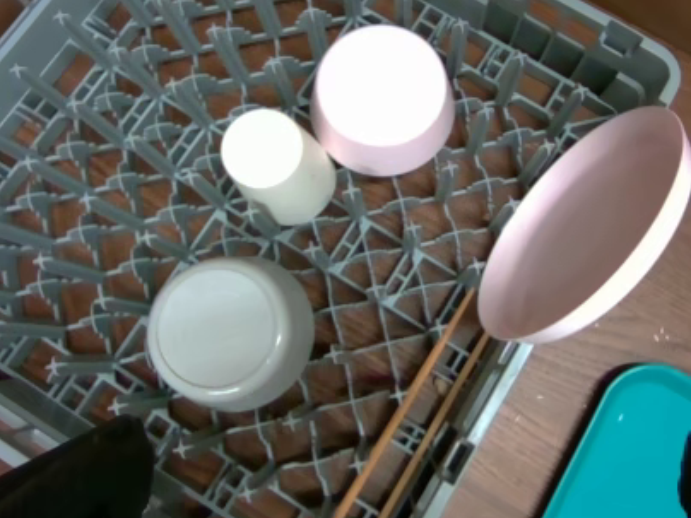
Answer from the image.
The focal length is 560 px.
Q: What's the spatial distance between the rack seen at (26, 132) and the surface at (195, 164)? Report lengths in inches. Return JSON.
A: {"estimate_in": 6.2}
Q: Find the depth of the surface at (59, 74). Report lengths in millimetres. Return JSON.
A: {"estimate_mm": 535}
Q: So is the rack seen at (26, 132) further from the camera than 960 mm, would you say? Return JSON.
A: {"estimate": false}
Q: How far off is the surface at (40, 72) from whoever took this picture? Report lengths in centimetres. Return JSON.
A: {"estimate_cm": 51.9}
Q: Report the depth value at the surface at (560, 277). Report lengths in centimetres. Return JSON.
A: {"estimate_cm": 36.4}
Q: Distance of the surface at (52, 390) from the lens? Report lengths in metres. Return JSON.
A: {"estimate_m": 0.481}
